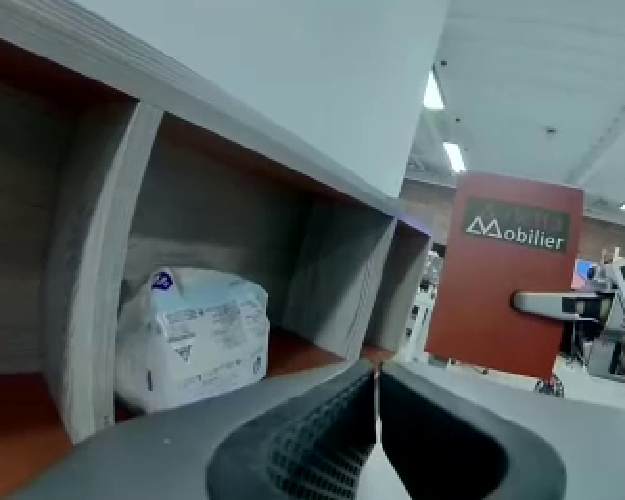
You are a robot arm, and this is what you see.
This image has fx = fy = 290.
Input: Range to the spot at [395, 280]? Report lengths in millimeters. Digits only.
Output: 609
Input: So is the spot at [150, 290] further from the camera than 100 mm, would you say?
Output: yes
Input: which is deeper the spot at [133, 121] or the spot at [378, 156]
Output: spot at [378, 156]
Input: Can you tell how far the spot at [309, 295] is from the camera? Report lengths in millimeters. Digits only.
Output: 425
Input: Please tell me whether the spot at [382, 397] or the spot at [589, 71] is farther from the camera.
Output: spot at [589, 71]
